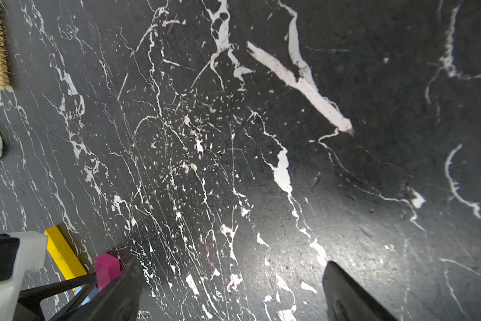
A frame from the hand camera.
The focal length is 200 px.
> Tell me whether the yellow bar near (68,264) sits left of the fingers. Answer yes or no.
yes
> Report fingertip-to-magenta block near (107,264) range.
0.222 m
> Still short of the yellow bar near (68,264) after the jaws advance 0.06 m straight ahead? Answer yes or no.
yes
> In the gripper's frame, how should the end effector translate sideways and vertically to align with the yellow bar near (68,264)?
0.233 m left; 0.168 m down
